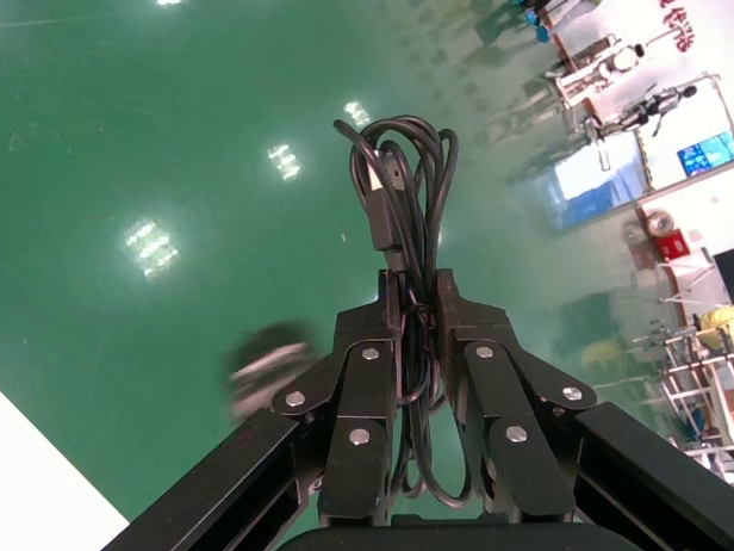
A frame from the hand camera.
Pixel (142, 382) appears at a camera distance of 49.9cm.
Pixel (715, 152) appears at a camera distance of 433.4cm.
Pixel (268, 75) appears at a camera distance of 82.9cm.
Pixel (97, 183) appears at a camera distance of 53.2cm.
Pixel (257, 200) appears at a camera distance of 71.0cm.
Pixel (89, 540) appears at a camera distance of 41.7cm.
